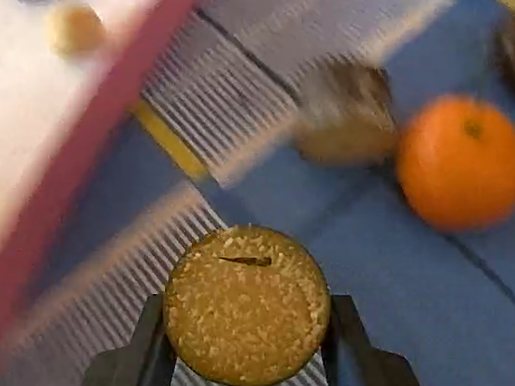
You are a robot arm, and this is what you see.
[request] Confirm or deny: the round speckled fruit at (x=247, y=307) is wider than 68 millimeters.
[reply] No
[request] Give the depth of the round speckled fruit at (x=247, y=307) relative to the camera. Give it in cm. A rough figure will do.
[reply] In camera coordinates, the round speckled fruit at (x=247, y=307) has a depth of 10 centimeters.
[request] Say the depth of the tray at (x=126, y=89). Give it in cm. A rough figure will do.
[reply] The camera sees the tray at (x=126, y=89) at a depth of 19 centimeters.
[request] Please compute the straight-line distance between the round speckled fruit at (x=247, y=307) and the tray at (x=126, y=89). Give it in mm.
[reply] The straight-line distance between the round speckled fruit at (x=247, y=307) and the tray at (x=126, y=89) is 114 millimeters.
